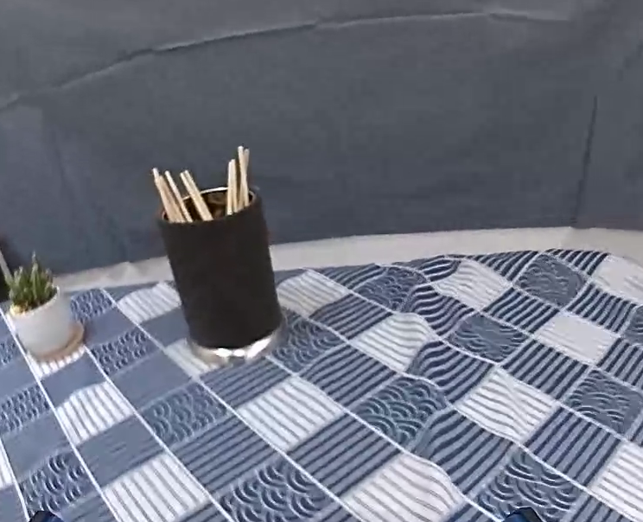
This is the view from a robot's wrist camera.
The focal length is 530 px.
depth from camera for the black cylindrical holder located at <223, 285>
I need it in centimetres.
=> 52.4 centimetres
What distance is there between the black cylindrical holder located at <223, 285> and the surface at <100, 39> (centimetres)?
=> 40.1 centimetres
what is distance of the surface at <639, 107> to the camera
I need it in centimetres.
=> 63.5 centimetres
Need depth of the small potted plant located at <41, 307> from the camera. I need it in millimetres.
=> 573 millimetres
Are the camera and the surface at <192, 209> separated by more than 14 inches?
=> yes
